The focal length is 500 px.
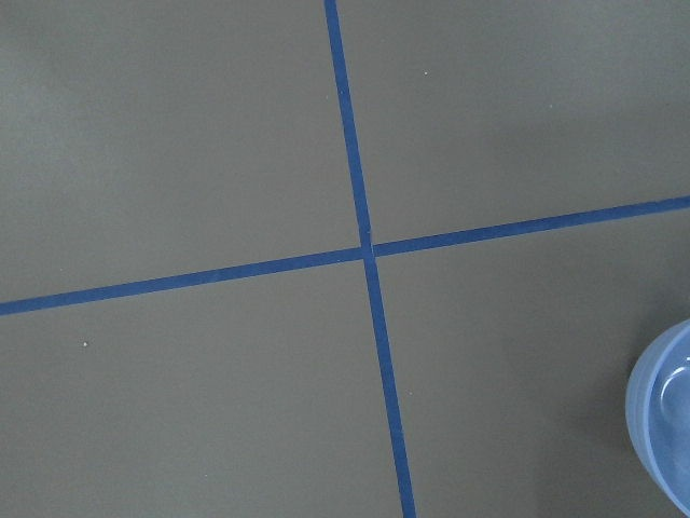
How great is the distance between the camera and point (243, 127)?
40.8cm

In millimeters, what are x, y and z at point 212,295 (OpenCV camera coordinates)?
(-105, 27, 399)

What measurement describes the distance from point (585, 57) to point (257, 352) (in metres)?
0.357

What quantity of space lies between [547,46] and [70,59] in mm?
394

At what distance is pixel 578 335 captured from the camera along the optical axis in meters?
0.392

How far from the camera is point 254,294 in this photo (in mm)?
398

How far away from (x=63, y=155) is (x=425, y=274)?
311 mm

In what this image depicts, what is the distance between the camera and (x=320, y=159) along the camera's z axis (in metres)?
0.405

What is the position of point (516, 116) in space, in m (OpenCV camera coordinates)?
(0.139, -0.117, 0.405)

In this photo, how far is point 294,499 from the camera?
1.267 ft

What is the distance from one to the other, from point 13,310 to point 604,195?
0.482 m

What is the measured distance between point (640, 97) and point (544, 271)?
163 millimetres

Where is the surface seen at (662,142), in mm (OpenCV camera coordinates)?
(255, -95, 401)

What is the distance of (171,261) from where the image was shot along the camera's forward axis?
0.401 meters

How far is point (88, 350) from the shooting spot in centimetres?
39.7

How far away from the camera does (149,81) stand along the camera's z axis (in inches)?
16.24

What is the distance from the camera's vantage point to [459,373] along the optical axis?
391mm

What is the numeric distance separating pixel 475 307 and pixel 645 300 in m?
0.133
